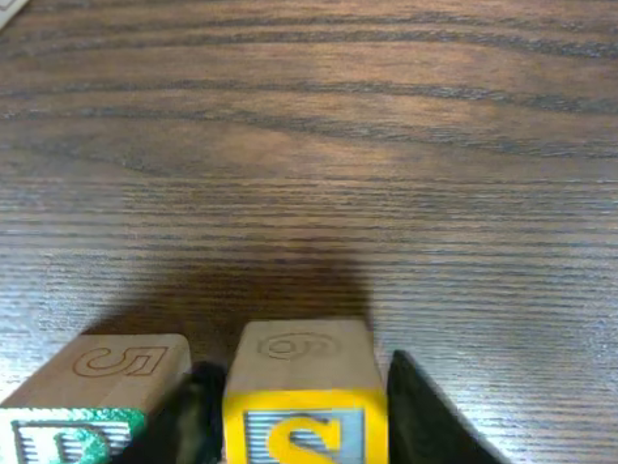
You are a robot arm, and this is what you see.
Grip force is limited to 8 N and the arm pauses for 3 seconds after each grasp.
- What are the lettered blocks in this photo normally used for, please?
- Learning letters and playing
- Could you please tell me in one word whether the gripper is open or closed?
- Open
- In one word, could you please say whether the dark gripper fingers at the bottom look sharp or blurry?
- Blurry
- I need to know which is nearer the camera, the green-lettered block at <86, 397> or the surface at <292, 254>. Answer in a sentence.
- The green-lettered block at <86, 397> is in front.
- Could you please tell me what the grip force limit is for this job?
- 8 N
